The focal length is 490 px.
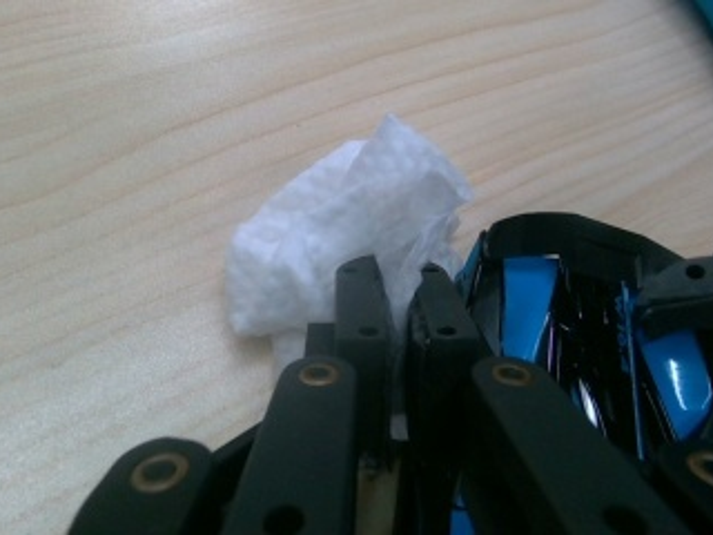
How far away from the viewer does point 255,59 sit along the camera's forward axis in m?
0.146

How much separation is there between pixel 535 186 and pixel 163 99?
11.6 cm

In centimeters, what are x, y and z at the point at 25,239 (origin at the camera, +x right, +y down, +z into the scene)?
(-7.7, -0.6, 10.9)

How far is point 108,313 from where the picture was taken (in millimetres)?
108

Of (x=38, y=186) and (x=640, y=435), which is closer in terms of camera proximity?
(x=640, y=435)

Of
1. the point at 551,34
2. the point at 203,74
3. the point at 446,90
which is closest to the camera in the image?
the point at 203,74

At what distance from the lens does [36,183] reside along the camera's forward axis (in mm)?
114

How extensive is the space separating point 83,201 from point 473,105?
122mm

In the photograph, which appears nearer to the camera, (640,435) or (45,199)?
(640,435)

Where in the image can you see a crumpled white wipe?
(337,235)

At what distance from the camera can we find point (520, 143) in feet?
0.534

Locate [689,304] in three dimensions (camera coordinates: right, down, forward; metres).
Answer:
(0.066, 0.007, 0.097)

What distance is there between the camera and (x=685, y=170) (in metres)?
0.180

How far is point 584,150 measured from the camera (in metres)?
0.170

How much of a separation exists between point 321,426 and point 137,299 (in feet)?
0.238

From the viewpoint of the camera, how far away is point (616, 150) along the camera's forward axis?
17.4cm

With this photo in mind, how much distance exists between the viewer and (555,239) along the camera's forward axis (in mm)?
107

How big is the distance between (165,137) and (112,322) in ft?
0.170
